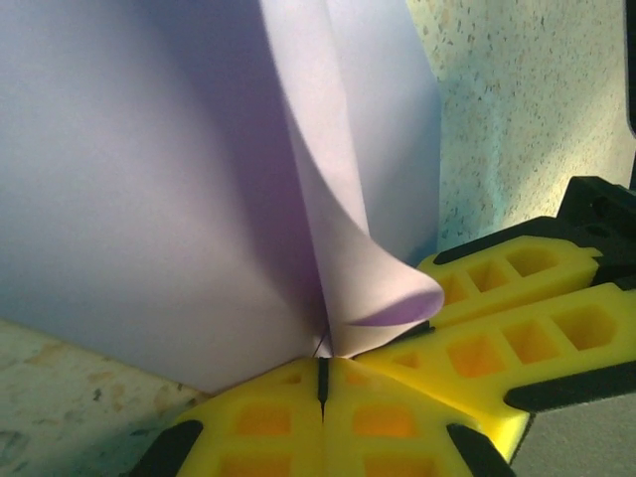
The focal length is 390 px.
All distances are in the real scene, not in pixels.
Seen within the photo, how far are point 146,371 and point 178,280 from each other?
0.052 feet

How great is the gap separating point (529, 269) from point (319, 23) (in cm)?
8.0

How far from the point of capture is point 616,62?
294 mm

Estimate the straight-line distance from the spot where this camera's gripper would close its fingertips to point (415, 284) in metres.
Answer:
0.032

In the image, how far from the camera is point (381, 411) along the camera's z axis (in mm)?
70

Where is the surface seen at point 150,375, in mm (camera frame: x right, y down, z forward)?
(-28, 23, 65)

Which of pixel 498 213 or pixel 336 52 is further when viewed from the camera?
pixel 498 213

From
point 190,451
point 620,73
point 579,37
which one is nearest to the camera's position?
point 190,451

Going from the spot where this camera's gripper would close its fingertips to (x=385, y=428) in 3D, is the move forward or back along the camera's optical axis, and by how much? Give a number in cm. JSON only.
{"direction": "back", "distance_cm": 2.2}

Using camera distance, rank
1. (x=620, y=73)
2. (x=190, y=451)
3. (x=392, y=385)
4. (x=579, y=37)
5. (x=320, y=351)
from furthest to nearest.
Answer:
(x=620, y=73) → (x=579, y=37) → (x=320, y=351) → (x=392, y=385) → (x=190, y=451)

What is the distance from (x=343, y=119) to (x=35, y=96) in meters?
0.056

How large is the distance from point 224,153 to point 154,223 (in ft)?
0.056

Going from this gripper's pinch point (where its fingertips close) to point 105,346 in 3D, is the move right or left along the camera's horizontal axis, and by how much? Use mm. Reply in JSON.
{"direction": "left", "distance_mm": 34}

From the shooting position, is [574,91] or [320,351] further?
[574,91]

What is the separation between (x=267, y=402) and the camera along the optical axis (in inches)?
2.74

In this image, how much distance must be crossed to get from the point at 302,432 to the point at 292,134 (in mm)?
54

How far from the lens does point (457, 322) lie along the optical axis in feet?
0.307

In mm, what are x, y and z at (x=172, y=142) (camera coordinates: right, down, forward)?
(-23, -15, 61)

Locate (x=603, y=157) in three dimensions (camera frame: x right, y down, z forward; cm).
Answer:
(24.5, -6.9, 32.8)

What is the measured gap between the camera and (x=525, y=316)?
0.087 metres

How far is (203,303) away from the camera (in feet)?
0.229

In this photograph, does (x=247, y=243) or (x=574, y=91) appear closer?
(x=247, y=243)

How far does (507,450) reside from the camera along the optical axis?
0.075 meters

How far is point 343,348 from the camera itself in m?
0.094

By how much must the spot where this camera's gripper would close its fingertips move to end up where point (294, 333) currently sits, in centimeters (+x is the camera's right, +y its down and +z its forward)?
(-0.7, -1.2, -0.4)

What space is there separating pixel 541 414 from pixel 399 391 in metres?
0.026

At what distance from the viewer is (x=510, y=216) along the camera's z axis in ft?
0.593
